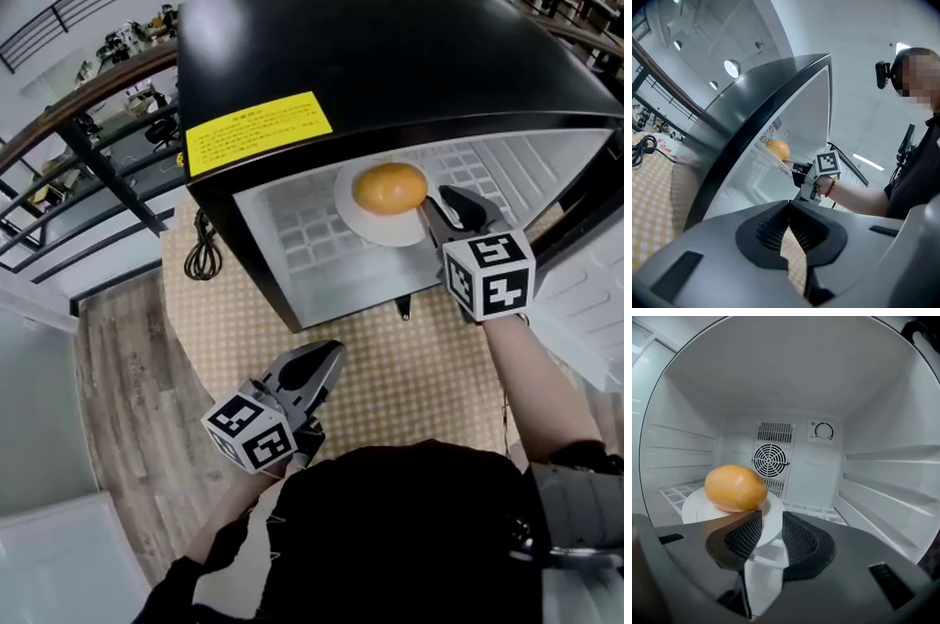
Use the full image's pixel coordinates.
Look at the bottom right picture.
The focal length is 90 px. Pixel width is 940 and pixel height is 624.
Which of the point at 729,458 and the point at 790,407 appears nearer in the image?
the point at 790,407

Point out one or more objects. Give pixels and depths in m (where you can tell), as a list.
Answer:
- fan grille (771,461): 0.210 m
- food (736,488)

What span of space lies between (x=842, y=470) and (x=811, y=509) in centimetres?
11.5

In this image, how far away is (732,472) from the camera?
0.315 feet

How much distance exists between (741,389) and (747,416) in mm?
95

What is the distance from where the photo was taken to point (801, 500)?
227mm

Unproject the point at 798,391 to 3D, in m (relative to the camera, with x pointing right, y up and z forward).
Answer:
(0.026, 0.136, 0.131)

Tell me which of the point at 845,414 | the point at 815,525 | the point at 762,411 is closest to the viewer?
the point at 815,525

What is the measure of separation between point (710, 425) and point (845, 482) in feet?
1.185

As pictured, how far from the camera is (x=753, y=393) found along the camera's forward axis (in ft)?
0.452

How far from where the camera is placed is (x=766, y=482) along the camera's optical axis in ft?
0.743

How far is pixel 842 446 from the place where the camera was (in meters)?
0.201

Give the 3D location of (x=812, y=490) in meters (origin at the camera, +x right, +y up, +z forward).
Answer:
(0.065, -0.050, 0.222)

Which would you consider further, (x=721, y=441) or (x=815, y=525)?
(x=721, y=441)

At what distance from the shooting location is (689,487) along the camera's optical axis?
0.459 feet

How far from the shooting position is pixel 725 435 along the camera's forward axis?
0.741ft

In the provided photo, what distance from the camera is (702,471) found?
0.611 ft

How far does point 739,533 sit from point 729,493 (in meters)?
0.046
